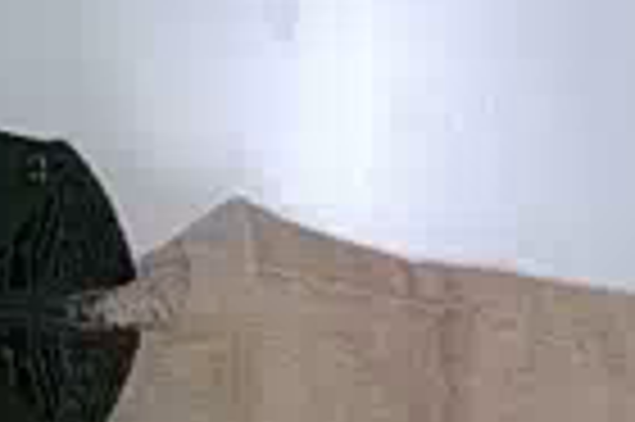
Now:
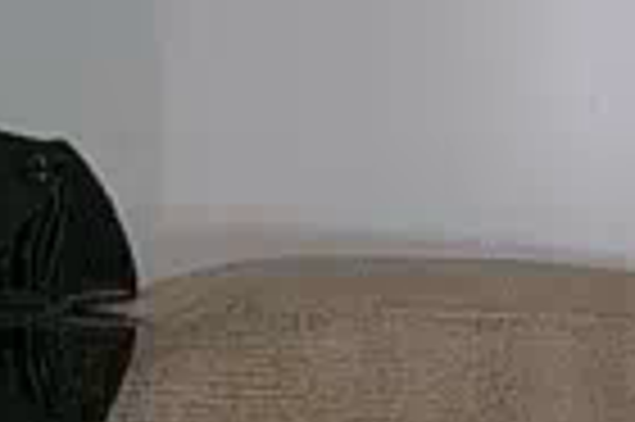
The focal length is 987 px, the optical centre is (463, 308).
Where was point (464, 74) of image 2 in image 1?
out of view
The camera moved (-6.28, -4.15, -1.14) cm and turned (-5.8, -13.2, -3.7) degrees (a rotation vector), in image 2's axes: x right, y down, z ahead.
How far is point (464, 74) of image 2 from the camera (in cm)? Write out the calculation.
Same point in image 1: out of view, so can't triangulate
Depth: about 26.5 cm
